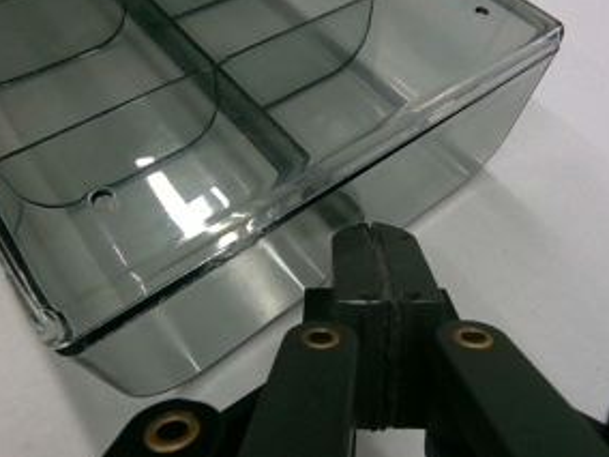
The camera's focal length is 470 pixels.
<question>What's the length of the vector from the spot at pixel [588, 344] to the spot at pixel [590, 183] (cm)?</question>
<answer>5.5</answer>
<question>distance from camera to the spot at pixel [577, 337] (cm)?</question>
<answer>11.5</answer>
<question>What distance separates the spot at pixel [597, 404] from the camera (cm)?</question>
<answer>10.5</answer>
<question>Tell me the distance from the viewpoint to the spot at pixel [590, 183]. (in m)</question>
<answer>0.142</answer>
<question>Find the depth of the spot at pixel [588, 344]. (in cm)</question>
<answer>11.4</answer>
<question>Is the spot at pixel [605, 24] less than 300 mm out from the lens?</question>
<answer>yes</answer>
